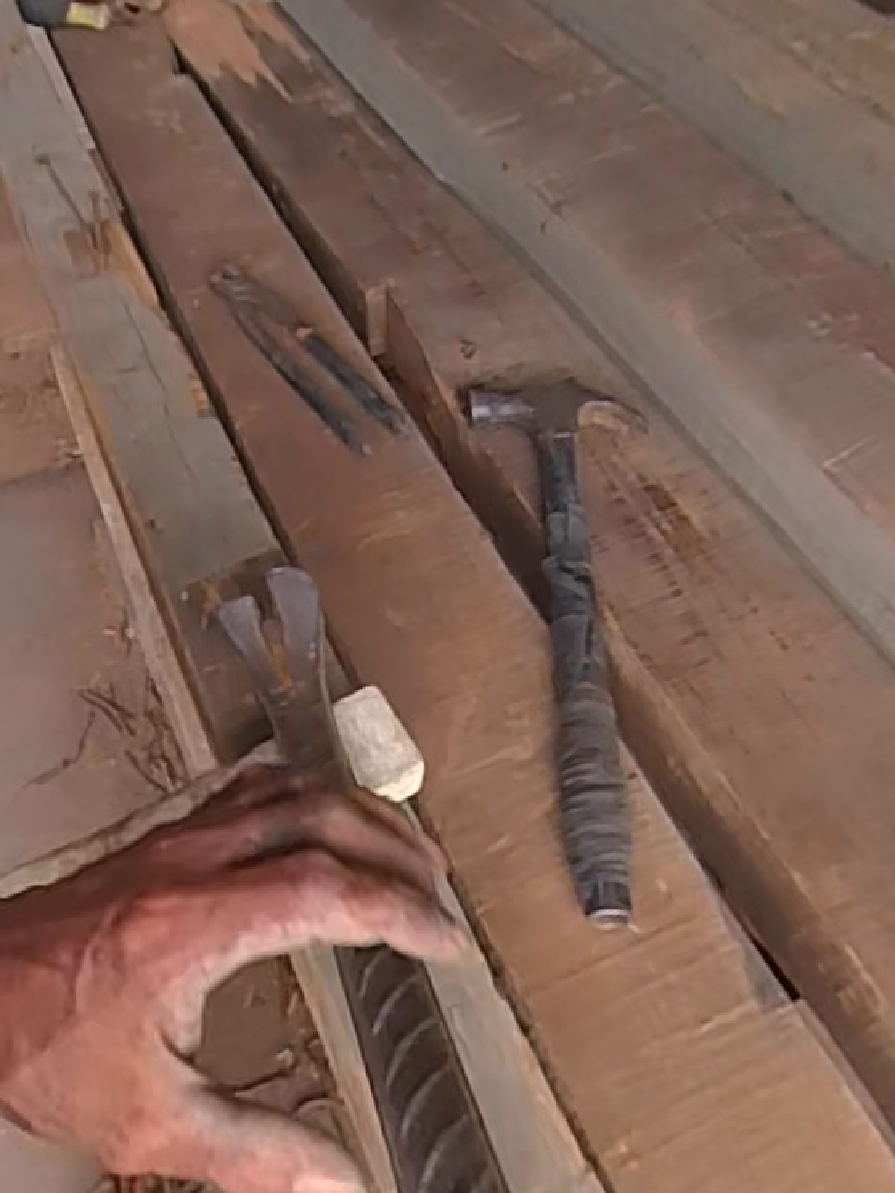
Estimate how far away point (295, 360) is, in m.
0.705
